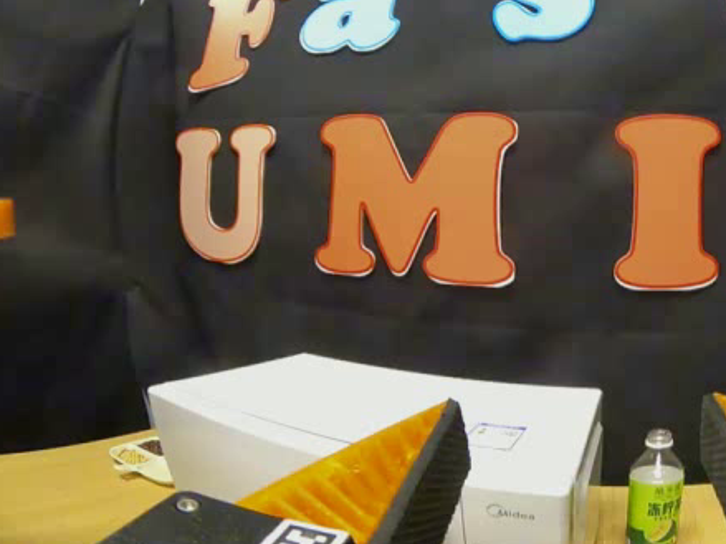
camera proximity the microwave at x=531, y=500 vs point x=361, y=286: the microwave at x=531, y=500
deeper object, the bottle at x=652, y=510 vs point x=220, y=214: point x=220, y=214
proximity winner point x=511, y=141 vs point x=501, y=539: point x=501, y=539
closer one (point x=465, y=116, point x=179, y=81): point x=465, y=116
